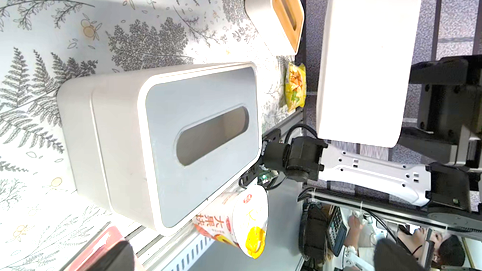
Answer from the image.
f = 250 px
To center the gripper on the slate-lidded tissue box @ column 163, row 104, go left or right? left
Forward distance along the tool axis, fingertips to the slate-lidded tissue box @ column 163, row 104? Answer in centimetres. 10.8
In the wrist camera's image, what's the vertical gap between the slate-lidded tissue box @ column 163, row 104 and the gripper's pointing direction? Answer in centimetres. up by 0.6
